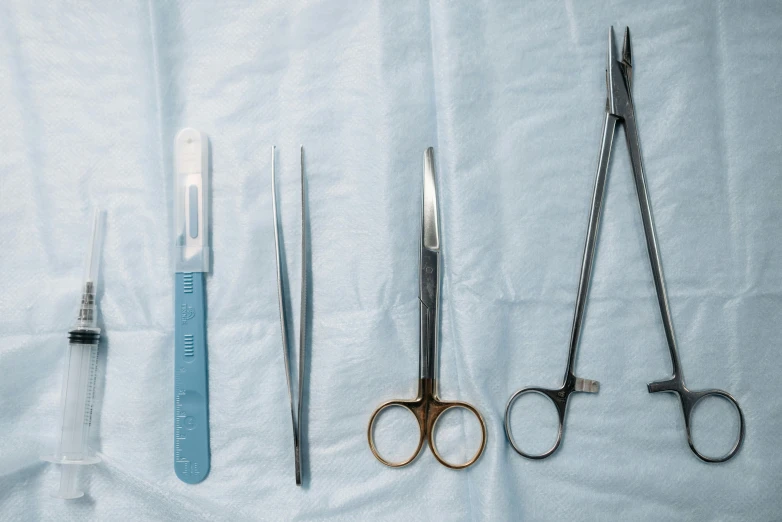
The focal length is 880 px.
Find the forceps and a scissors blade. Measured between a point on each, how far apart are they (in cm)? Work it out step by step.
Forceps: at (571, 381), depth ≈ 38.4 cm
Scissors blade: at (430, 206), depth ≈ 38.6 cm
Offset in the image plane ≈ 9.8 cm
Depth offset = 38.6 - 38.4 = 0.2 cm
Total distance = √(offset in the image plane² + depth offset²) = √(9.8² + 0.2²) = 9.8 cm
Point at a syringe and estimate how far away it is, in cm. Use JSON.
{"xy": [79, 377], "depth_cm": 39.4}
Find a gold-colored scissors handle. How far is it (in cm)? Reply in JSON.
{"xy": [426, 424], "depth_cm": 38.3}
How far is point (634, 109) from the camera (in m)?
0.40
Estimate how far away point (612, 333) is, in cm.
39.3
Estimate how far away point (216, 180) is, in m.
0.41
